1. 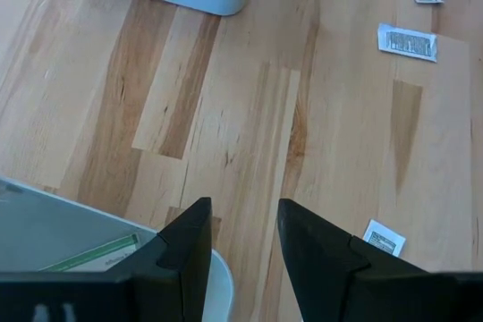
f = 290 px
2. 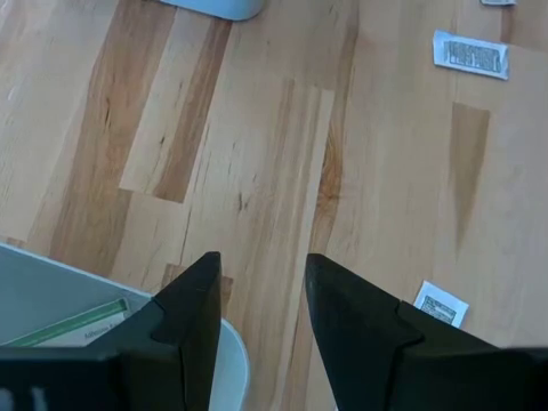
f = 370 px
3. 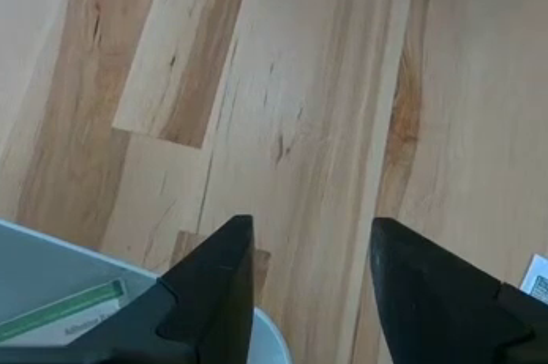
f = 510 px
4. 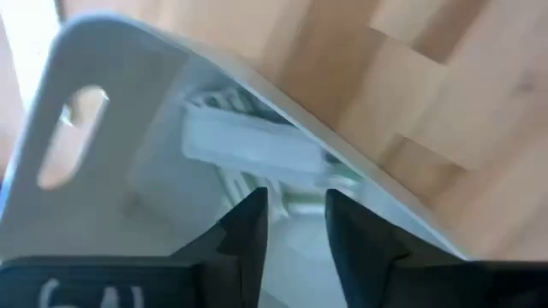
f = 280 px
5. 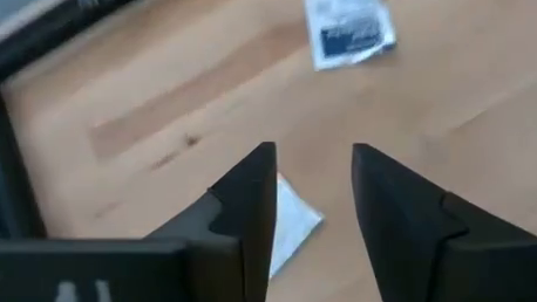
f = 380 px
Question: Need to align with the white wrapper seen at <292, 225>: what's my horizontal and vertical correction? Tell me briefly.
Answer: About 0.2 in left and 3.5 in down.

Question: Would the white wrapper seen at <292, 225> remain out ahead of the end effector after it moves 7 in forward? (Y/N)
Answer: N

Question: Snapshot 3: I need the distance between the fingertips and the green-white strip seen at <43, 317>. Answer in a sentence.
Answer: The fingertips are 6.2 in from the green-white strip seen at <43, 317>.

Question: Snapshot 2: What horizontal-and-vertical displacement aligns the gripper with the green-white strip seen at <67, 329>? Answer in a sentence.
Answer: Go 4.3 in left and 3.3 in down.

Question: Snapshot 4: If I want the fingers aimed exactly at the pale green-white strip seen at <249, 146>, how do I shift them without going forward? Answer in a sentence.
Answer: The move is 1.0 in left and 0.2 in up.

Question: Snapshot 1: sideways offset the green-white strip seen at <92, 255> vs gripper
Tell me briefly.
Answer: Roughly 4.3 in left.

